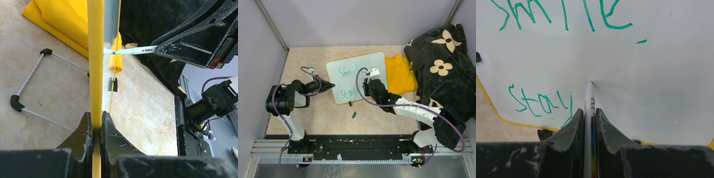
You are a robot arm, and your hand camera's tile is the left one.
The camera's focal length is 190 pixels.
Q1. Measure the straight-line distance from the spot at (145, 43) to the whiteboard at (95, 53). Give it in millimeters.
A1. 589 millimeters.

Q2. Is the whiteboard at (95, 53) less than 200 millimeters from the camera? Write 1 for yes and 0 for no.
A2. 1

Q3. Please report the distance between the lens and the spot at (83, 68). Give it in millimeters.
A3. 401 millimeters.

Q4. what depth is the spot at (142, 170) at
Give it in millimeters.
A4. 32 millimeters.

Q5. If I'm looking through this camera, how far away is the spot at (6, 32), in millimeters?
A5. 311 millimeters.

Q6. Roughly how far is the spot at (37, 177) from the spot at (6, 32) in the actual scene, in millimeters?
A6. 356 millimeters.

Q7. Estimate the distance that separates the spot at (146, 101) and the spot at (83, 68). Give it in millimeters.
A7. 205 millimeters.

